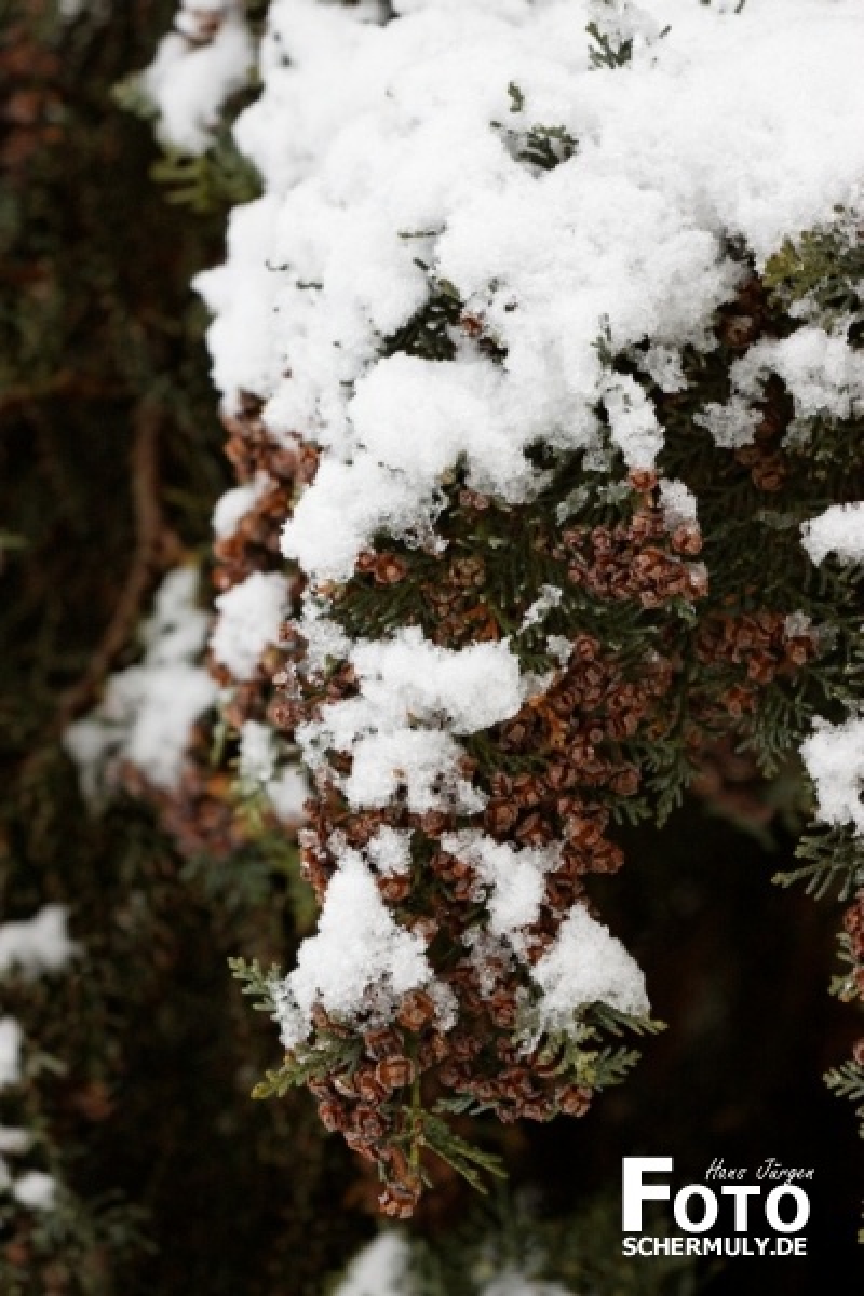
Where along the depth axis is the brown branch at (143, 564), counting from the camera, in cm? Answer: Around 65.6 cm
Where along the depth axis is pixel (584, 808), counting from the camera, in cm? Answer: Around 46.7 cm
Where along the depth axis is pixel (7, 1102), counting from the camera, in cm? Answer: Around 61.0 cm
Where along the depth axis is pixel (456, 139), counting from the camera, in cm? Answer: Around 47.8 cm
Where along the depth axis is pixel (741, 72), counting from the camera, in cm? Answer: Around 47.5 cm
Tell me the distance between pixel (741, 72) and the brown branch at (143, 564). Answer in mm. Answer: Around 252 mm
